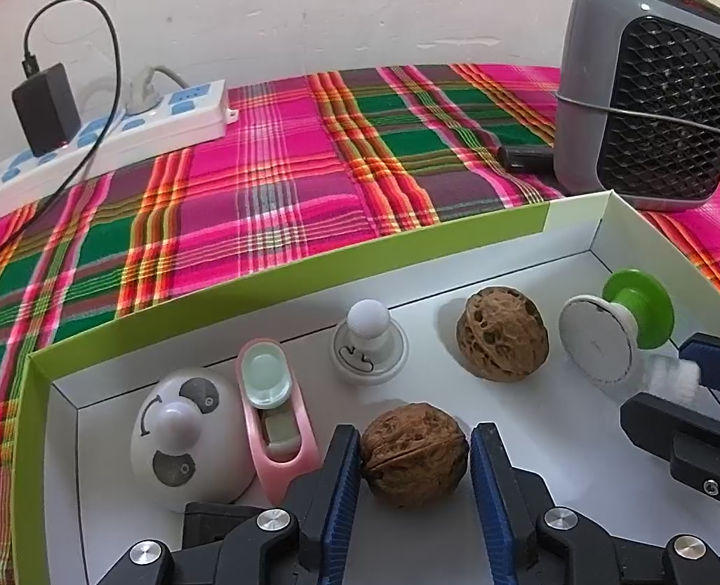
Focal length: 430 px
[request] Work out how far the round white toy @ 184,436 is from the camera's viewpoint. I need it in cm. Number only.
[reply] 11.0
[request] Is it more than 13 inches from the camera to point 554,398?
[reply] No.
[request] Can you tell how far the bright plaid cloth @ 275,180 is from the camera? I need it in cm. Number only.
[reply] 24.2
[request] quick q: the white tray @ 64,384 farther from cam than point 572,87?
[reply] No.
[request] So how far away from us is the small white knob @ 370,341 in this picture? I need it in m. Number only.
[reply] 0.130
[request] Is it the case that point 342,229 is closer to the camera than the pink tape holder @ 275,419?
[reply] No.
